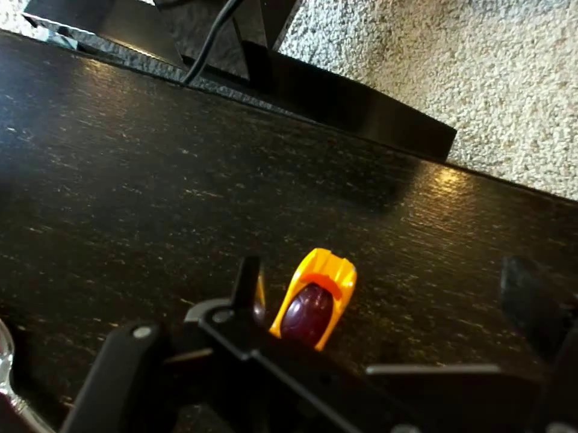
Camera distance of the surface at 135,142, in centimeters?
Approx. 26.6 cm

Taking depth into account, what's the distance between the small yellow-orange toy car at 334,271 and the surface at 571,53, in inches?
Approx. 28.0 in

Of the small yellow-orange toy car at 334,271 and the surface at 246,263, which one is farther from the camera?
The small yellow-orange toy car at 334,271

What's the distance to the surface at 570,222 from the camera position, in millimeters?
Approx. 241 mm

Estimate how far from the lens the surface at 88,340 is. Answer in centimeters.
Approx. 24.1 cm

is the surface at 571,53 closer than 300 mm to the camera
No

